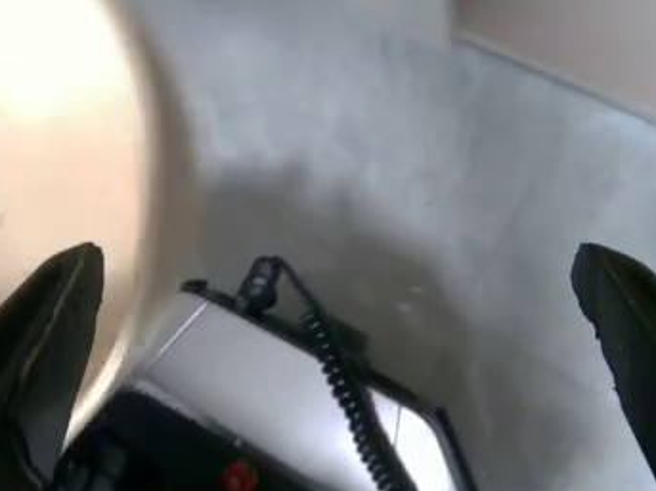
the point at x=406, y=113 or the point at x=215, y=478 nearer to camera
the point at x=215, y=478
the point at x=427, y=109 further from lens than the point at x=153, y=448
yep
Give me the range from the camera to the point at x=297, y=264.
roughly 0.726 metres
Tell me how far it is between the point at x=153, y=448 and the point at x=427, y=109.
roughly 0.446 metres
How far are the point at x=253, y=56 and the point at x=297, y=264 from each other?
roughly 0.250 metres
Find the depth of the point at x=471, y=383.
roughly 0.677 metres
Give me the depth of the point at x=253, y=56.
roughly 0.742 metres
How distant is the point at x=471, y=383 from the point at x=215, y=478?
roughly 0.309 metres
